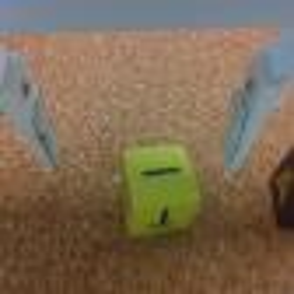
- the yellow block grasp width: 3.7 cm
